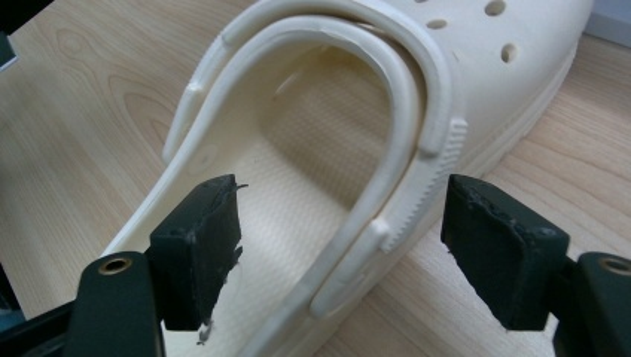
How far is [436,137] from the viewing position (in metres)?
0.073

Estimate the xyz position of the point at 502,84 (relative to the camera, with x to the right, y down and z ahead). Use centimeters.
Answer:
(6.1, -3.1, 10.5)

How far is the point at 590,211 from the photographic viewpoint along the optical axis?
0.464ft

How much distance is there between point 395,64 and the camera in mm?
73

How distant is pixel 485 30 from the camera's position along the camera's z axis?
11.0cm

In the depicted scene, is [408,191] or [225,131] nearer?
[408,191]

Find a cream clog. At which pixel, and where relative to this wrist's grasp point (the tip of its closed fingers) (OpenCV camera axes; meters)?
[313, 112], offset (-0.010, -0.046, 0.082)

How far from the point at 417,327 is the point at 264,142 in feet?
0.410

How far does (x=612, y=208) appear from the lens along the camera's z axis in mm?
140

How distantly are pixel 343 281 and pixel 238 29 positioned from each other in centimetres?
8.4

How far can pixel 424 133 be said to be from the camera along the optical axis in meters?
0.074

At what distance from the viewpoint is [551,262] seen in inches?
2.59

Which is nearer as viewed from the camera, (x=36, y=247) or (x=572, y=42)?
(x=572, y=42)

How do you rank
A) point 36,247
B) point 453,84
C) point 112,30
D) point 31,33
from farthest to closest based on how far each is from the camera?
point 31,33 > point 112,30 > point 36,247 > point 453,84

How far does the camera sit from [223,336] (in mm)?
154

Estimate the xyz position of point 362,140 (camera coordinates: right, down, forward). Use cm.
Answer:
(2.6, -2.1, 18.0)

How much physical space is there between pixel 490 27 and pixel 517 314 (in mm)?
93

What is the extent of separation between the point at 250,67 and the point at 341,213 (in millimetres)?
87
